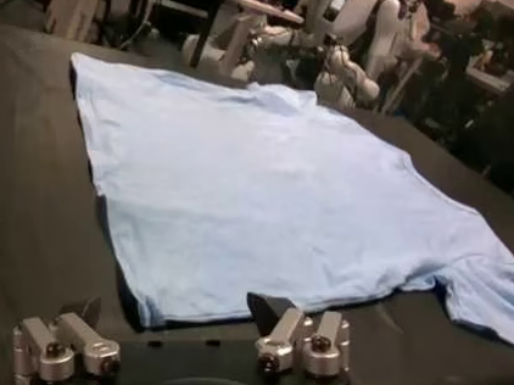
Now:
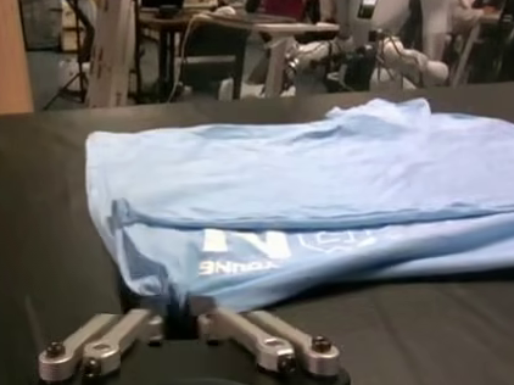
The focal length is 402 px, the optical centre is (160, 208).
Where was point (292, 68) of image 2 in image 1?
[254, 45]
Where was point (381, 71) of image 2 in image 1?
[325, 75]
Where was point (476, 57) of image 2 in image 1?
[410, 88]
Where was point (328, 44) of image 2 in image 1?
[292, 33]
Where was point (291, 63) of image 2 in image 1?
[254, 40]
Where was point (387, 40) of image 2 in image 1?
[337, 48]
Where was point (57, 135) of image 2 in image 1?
[14, 52]
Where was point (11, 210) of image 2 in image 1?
out of view
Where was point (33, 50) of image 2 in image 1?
out of view
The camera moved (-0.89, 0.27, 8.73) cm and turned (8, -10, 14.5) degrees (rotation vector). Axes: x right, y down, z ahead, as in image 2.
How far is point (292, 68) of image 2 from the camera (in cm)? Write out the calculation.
In image 1: (254, 45)
Lens distortion: small
Without the rotation = (254, 45) rotated by (-8, 10, -14.5) degrees = (286, 74)
Shift in x = 286 - 292 = -6 px, too small to triangulate
Depth by eye: about 203.0 cm
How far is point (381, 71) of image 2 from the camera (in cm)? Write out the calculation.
In image 1: (325, 75)
Lens distortion: small
Without the rotation = (325, 75) rotated by (-8, 10, -14.5) degrees = (369, 79)
Shift in x = 369 - 381 = -12 px
Pixels from centre = 369 - 160 = 209 px
Depth = (focal length * move right - pixels from centre * move ahead) / shift = (402 * (-0.89) - 209 * 8.73) / (-12) = (-357.78 - 1824.57) / (-12) = -2182.35 / (-12) = 181.9 cm
